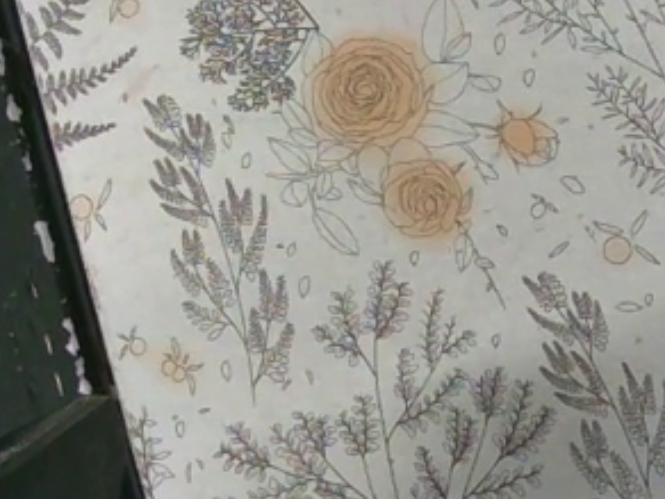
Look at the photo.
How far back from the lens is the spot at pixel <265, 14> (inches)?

13.7 inches

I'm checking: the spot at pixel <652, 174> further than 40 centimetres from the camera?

no

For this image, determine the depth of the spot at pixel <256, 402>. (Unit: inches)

12.5 inches

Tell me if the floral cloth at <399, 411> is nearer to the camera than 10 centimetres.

no

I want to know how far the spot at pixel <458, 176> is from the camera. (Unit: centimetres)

32.4 centimetres

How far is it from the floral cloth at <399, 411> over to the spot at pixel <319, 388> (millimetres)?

27 millimetres

